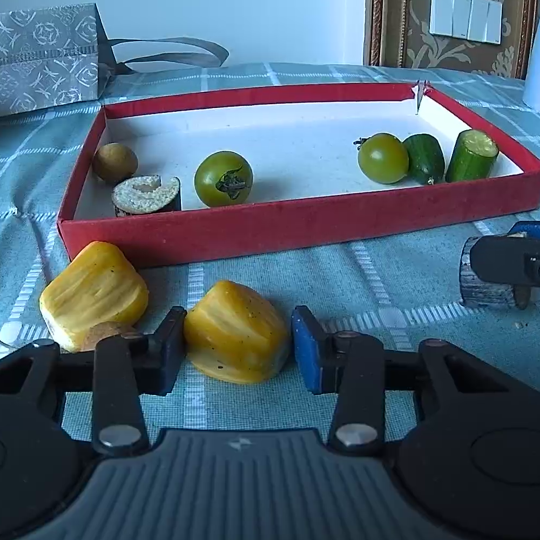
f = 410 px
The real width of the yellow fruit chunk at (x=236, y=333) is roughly 0.038 metres.
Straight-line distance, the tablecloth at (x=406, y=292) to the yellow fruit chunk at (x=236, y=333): 0.100 metres.
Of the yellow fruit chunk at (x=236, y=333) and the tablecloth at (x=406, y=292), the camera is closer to the yellow fruit chunk.
